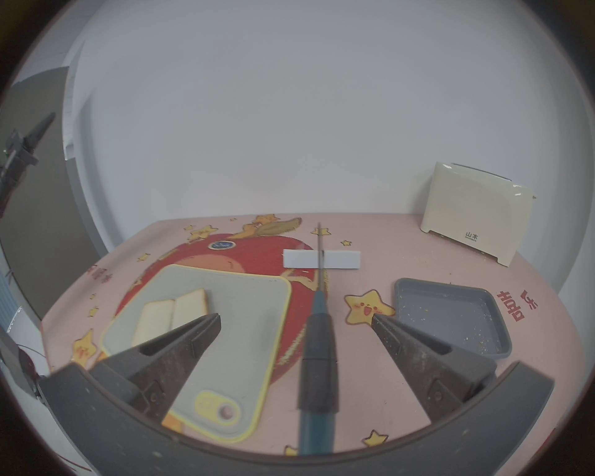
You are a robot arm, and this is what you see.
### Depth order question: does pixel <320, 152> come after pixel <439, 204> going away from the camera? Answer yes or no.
yes

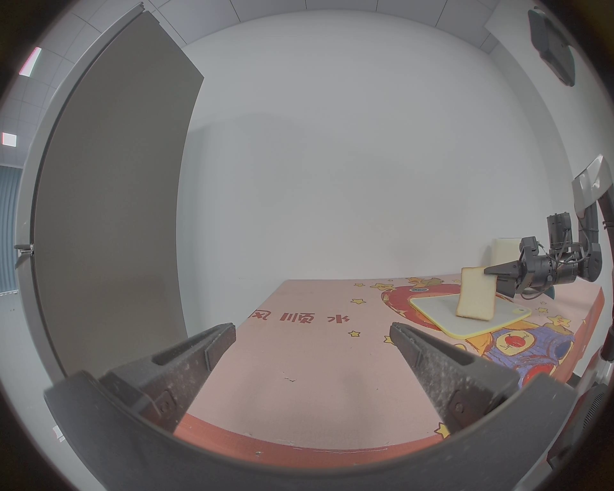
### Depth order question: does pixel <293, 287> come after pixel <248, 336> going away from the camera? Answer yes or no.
yes

